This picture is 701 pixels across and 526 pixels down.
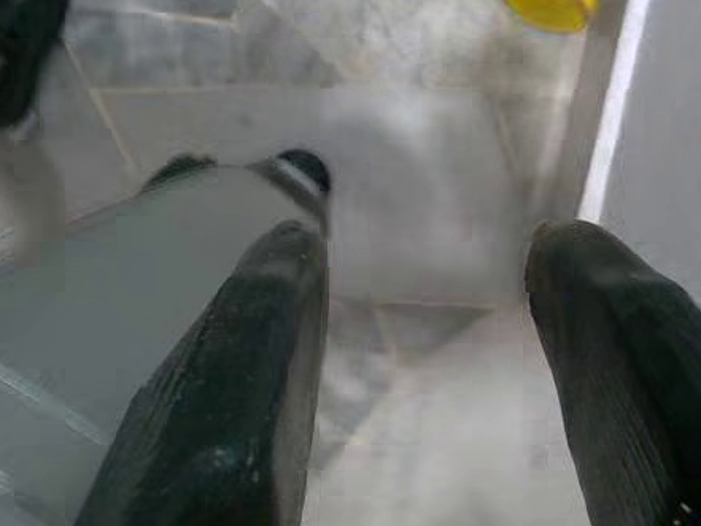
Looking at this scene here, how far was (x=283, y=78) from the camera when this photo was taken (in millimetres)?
596

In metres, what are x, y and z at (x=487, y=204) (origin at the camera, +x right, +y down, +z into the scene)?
(0.132, -0.057, 0.619)

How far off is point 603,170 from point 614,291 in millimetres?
483

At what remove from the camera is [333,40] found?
0.587 metres

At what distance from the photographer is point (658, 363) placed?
64mm

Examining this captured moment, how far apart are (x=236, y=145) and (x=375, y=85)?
14.5 centimetres

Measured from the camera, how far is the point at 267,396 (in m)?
0.063

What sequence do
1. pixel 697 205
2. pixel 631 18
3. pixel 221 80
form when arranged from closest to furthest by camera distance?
pixel 697 205, pixel 631 18, pixel 221 80

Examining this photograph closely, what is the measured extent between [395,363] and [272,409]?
0.605m

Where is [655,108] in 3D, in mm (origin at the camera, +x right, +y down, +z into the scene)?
(216, -109, 442)

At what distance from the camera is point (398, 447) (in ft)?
2.235

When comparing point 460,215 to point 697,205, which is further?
point 460,215

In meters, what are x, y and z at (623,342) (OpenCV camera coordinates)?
(0.029, 0.008, 0.068)

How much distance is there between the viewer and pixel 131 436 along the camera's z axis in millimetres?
62

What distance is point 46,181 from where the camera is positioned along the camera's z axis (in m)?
0.629

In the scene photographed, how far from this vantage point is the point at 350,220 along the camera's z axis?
2.055 ft

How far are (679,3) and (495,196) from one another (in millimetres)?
240

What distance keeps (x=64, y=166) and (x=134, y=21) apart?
6.11 inches

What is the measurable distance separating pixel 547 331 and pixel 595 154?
46.6cm

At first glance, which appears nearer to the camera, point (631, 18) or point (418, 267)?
point (631, 18)

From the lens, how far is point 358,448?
683 millimetres

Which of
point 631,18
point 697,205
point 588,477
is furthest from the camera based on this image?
point 631,18

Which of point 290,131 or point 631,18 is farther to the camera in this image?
point 290,131
